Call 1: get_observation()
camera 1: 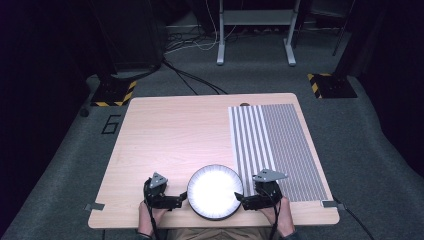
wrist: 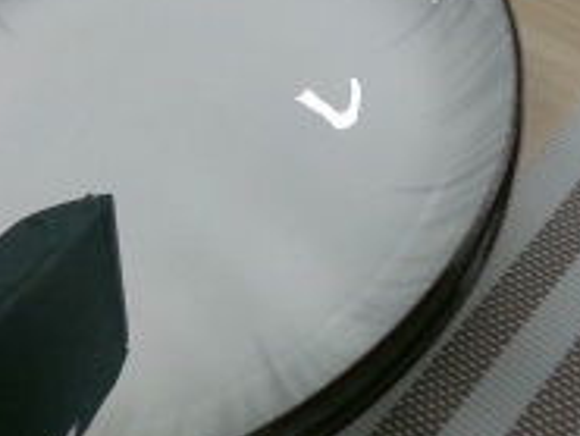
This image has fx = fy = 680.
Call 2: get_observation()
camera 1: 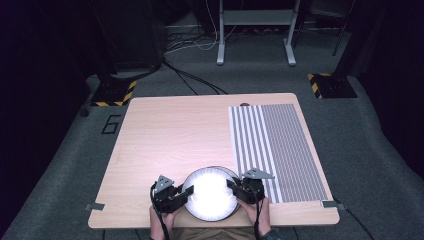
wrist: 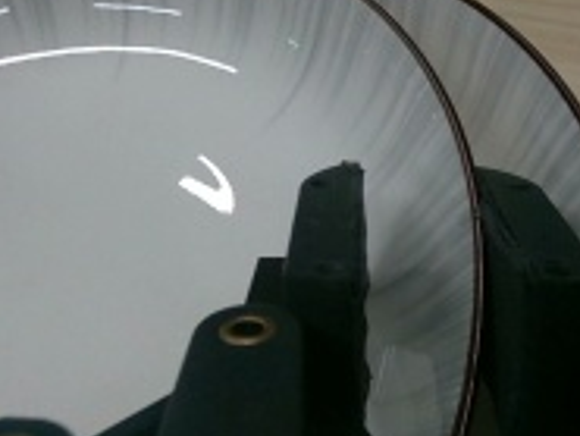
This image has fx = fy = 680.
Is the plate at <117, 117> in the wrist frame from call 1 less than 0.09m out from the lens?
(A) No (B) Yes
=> (A) No
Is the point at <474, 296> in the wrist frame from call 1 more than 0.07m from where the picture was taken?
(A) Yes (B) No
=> (A) Yes
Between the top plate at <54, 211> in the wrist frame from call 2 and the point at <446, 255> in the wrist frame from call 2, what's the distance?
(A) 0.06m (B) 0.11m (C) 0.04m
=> (B) 0.11m
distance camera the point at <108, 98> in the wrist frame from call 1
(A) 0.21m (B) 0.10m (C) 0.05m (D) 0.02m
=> (A) 0.21m
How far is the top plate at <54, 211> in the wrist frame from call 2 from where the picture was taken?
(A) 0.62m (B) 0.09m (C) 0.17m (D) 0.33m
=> (C) 0.17m
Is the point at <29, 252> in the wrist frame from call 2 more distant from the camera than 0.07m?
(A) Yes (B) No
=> (A) Yes
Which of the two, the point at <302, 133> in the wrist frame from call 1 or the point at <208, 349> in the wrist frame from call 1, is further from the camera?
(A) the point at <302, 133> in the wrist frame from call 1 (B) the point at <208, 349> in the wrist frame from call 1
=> (A) the point at <302, 133> in the wrist frame from call 1
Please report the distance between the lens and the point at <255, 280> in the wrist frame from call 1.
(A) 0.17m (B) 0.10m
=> (A) 0.17m
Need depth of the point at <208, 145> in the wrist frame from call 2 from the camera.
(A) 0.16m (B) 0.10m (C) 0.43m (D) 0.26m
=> (A) 0.16m
